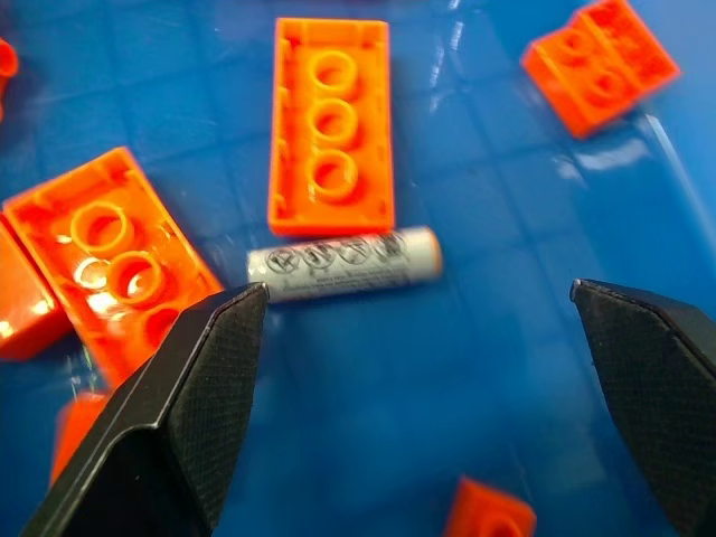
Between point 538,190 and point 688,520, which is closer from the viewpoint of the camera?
point 688,520

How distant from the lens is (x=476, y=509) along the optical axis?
94 millimetres

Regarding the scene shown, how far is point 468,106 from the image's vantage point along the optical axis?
135mm

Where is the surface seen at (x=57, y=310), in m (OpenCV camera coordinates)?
(-0.065, 0.009, 0.096)

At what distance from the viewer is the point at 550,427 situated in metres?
0.108

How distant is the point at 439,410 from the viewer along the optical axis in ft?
0.354

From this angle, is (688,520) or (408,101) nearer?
(688,520)

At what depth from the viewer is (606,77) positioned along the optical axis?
12.6 cm

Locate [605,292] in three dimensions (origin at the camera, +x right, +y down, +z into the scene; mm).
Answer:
(51, 5, 88)

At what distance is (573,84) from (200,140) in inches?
4.33

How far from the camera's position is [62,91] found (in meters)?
0.128

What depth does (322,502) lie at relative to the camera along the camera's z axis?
100 millimetres

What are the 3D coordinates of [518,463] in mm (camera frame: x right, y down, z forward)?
(40, 47, 105)

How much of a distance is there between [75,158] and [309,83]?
6.8 centimetres

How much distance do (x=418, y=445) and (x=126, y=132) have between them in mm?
116

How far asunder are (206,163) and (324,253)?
0.148ft

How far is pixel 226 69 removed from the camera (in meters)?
0.131

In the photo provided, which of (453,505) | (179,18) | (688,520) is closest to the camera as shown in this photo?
(688,520)

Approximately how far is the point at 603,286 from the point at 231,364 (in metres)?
0.075

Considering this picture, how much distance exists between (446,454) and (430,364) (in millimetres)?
22

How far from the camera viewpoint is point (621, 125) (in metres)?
0.135

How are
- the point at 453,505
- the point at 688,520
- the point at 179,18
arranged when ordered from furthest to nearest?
1. the point at 179,18
2. the point at 453,505
3. the point at 688,520

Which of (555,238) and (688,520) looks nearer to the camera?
(688,520)
